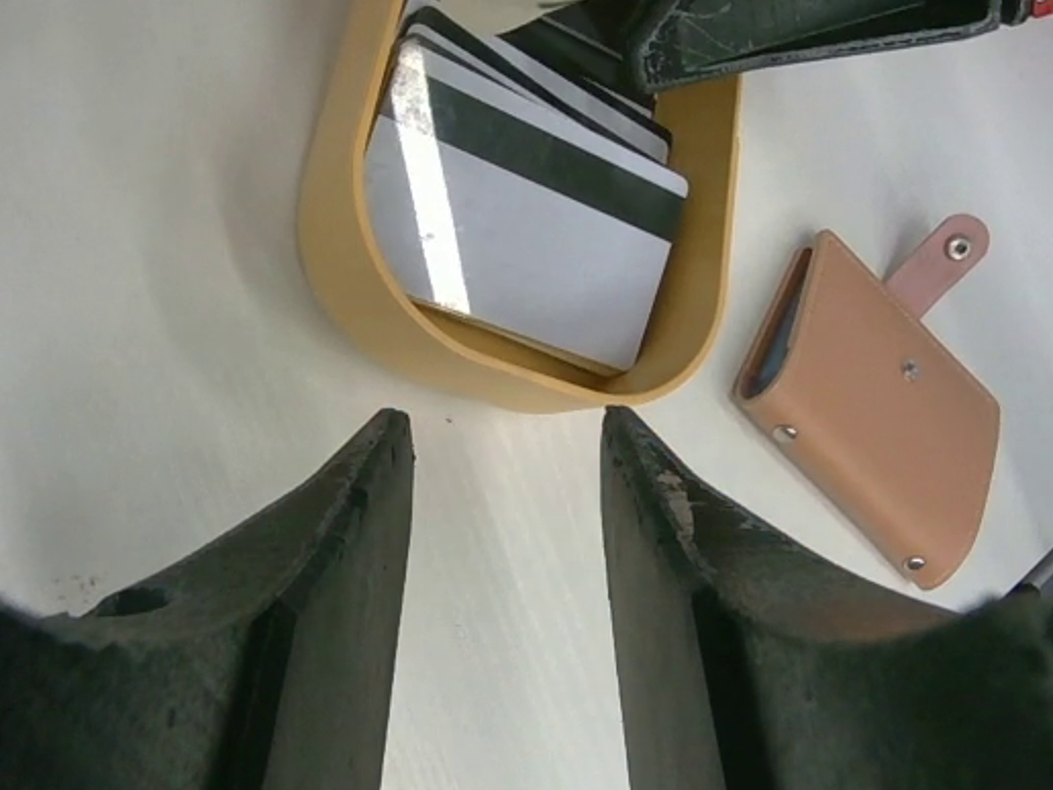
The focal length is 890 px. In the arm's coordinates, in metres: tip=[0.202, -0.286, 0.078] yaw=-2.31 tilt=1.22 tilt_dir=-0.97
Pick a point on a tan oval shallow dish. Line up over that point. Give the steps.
Tan oval shallow dish: at (445, 352)
Spot straight below the gripper: (347, 467)
Offset right in the picture ≈ 0.002 m
Offset up in the picture ≈ 0.018 m
Picture right, in the arm's axes = (cos(yaw), sin(yaw)) = (cos(-2.31), sin(-2.31)) = (-0.674, -0.739)
Picture up, in the arm's axes = (-sin(yaw), cos(yaw)) = (0.739, -0.674)
Move = offset right * picture right + offset up * picture up = 0.002 * (-0.674, -0.739) + 0.018 * (0.739, -0.674) = (0.012, -0.014) m
Target = tip + move = (0.202, -0.286) + (0.012, -0.014) = (0.214, -0.300) m
Distance to move = sqrt(0.012^2 + (-0.014)^2) = 0.018 m
Already lined up (within 0.02 m)? 0.018 < 0.02, so yes
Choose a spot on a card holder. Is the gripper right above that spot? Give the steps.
Card holder: at (860, 397)
Spot straight below the gripper: (347, 467)
Offset right in the picture ≈ 0.166 m
Offset up in the picture ≈ 0.028 m
Picture right, in the arm's axes = (cos(yaw), sin(yaw)) = (cos(-2.31), sin(-2.31)) = (-0.674, -0.739)
Picture up, in the arm's axes = (-sin(yaw), cos(yaw)) = (0.739, -0.674)
Move = offset right * picture right + offset up * picture up = 0.166 * (-0.674, -0.739) + 0.028 * (0.739, -0.674) = (-0.091, -0.142) m
Target = tip + move = (0.202, -0.286) + (-0.091, -0.142) = (0.111, -0.428) m
Distance to move = sqrt((-0.091)^2 + (-0.142)^2) = 0.169 m
Lined up (within 0.02 m)? 0.169 >= 0.02, so no
